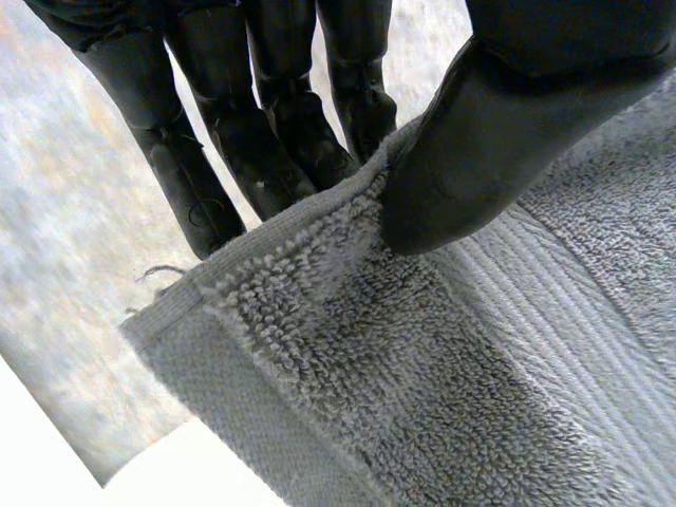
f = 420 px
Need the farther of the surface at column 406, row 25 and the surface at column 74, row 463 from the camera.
surface at column 406, row 25

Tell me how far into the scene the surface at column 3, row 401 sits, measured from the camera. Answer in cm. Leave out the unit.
53.8

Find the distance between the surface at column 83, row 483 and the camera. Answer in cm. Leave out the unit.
57.0

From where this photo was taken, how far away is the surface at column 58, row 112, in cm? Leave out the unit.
55.4

